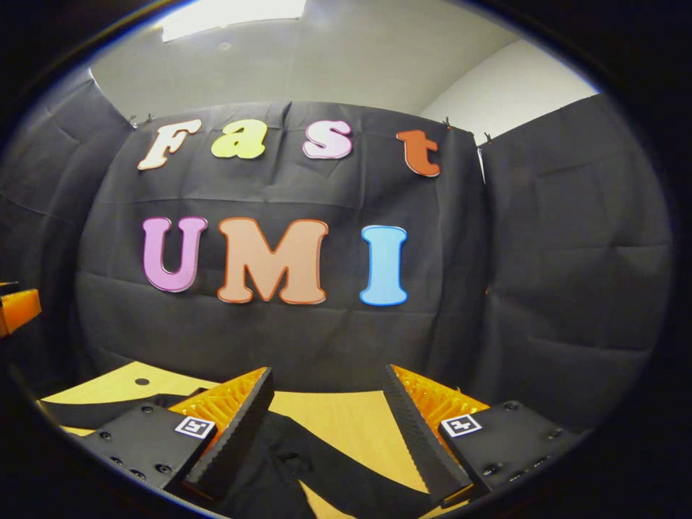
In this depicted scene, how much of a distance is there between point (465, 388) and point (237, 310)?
3.773 feet

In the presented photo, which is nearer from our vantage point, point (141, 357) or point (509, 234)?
point (141, 357)

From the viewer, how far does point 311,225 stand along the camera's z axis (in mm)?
846

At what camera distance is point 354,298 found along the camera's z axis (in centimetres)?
83.6

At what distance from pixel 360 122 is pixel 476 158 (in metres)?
0.706

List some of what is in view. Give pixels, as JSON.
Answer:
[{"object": "sleeve", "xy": [358, 479]}, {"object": "shirt", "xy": [272, 476]}]

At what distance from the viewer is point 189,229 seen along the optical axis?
0.736m

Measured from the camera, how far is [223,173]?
2.689ft

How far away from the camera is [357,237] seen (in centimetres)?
88.0

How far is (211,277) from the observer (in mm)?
735

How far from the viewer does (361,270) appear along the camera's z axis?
0.859 metres

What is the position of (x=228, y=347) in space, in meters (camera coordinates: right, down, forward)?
(-0.410, 0.343, 0.707)

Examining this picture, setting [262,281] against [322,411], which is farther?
[262,281]

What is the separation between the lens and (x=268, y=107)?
94.0 cm

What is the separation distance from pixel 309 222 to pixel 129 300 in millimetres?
822

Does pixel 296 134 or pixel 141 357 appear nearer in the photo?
pixel 141 357

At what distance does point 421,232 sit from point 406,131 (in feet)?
2.147

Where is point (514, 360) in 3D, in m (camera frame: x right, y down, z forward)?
(0.787, 0.484, 0.783)
